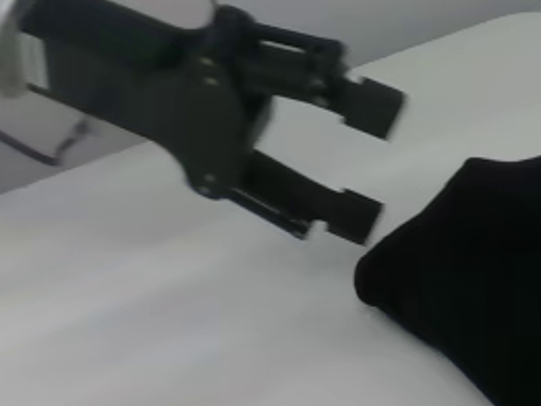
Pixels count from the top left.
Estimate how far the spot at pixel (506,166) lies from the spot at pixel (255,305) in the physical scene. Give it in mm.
My estimate is 131 mm.
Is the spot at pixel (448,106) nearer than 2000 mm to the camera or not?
Yes.
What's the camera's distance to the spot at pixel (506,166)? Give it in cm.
55.9 cm, roughly.
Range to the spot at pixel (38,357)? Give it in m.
0.536 m.
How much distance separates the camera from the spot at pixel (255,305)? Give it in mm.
About 525 mm.
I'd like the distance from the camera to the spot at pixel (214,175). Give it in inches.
About 18.8 in from the camera.
